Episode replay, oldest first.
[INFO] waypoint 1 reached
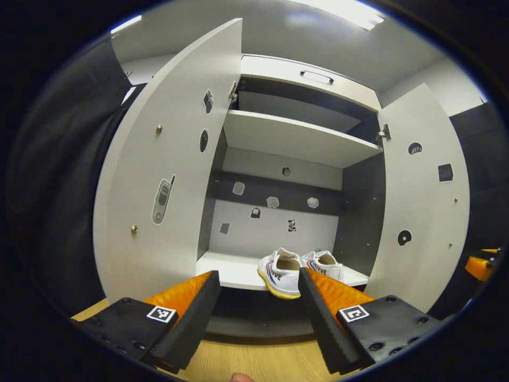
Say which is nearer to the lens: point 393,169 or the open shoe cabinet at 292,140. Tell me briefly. Point 393,169 is closer to the camera.
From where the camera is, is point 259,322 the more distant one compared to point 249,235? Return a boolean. false
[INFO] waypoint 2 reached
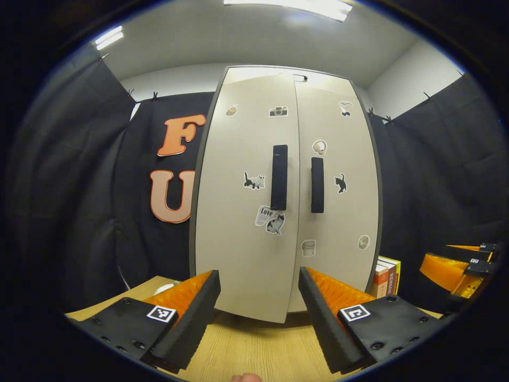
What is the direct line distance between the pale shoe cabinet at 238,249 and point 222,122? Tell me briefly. Roughly 38.4 cm in a straight line.
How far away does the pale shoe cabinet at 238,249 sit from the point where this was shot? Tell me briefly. 36.6 cm or so.
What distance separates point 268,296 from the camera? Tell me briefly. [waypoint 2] I'd say 33.2 cm.
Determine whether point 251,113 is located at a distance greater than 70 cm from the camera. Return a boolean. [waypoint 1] false
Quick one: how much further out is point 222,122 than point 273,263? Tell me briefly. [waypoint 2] My estimate is 10.5 cm.
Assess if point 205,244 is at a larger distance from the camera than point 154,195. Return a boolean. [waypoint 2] false
